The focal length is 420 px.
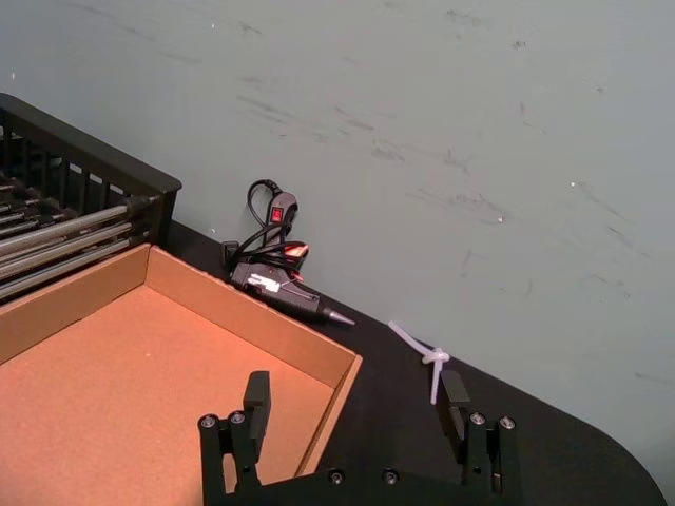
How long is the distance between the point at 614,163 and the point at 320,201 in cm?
25.1

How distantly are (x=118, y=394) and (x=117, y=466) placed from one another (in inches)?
1.93

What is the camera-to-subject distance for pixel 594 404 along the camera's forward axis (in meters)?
0.40

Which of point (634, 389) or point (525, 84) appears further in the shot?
point (634, 389)

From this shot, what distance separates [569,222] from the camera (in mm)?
347

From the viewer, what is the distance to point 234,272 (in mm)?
382

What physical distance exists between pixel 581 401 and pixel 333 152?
0.34 metres

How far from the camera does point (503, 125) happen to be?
335 millimetres

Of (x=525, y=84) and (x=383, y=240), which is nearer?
(x=525, y=84)

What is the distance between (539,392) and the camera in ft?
1.36

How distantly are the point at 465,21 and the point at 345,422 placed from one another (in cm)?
31.8

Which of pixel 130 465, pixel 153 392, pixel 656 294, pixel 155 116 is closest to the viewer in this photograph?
pixel 130 465

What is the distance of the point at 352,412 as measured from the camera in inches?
12.60

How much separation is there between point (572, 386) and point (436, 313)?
14.8 centimetres

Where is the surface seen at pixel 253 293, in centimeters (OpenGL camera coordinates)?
(-8.2, -3.3, -39.3)

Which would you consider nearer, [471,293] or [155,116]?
[471,293]

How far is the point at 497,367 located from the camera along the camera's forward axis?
1.376ft

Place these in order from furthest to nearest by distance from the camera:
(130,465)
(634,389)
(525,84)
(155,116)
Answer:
(155,116) → (634,389) → (525,84) → (130,465)

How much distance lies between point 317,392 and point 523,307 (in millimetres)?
208

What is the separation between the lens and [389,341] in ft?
1.37

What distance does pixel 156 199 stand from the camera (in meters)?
0.33

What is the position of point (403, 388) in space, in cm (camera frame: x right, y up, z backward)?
(5.5, -11.4, -36.4)

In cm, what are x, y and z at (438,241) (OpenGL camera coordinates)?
(9.1, 1.6, -38.8)
